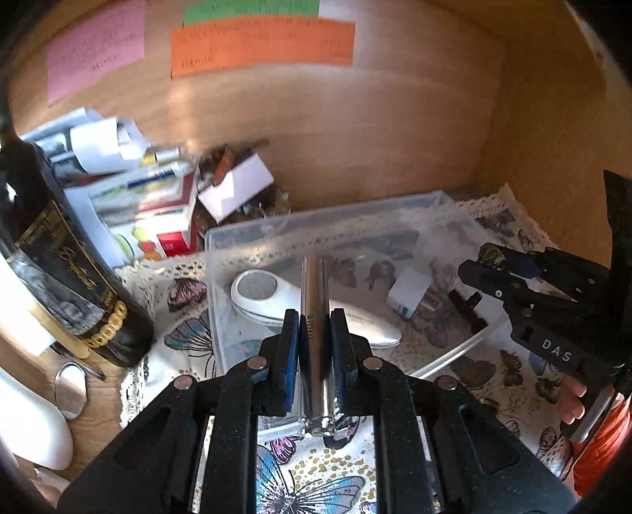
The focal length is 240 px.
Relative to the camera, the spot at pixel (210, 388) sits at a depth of 7cm.
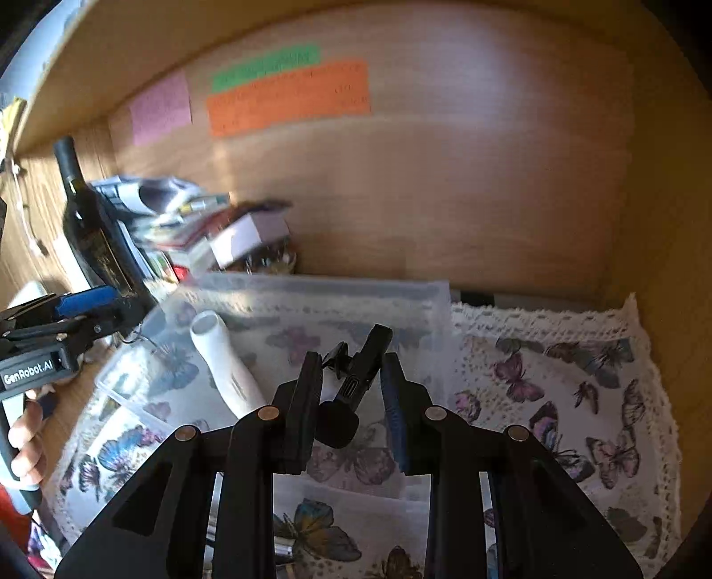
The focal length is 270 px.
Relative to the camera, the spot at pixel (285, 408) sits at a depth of 8cm.
